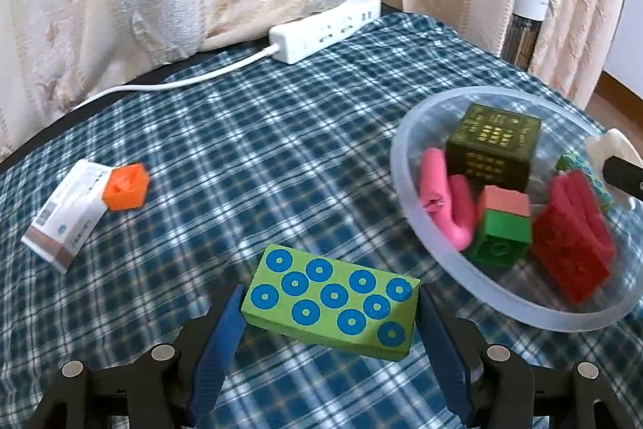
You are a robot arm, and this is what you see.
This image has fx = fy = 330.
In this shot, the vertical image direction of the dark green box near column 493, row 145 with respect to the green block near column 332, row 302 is up.
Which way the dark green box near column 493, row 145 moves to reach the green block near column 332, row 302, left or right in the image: left.
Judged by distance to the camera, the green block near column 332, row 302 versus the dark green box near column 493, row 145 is closer.
